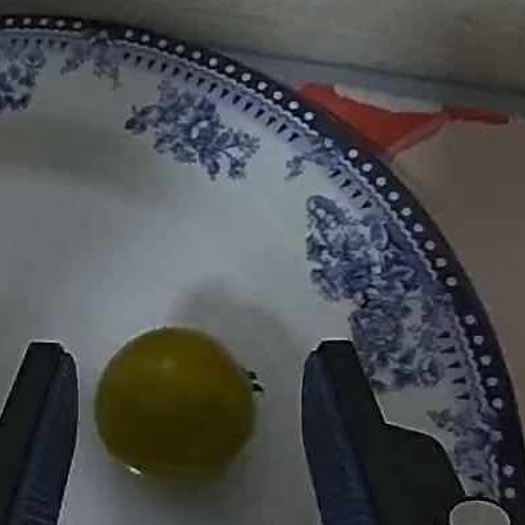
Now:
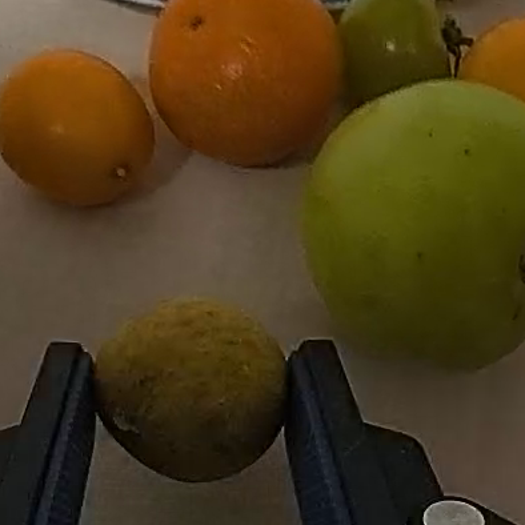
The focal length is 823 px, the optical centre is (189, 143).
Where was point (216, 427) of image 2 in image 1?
moved
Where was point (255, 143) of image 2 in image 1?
out of view
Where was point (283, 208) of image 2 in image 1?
out of view
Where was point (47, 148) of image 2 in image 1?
out of view
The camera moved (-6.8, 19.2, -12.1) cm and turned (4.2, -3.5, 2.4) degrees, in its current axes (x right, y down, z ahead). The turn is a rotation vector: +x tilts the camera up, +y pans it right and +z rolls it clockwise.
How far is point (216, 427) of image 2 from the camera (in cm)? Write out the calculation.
Same point in image 1: it moved, so can't triangulate
Depth by eye ~ 10.3 cm
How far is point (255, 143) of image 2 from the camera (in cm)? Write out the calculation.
Same point in image 1: out of view, so can't triangulate
Depth by eye ~ 16.4 cm
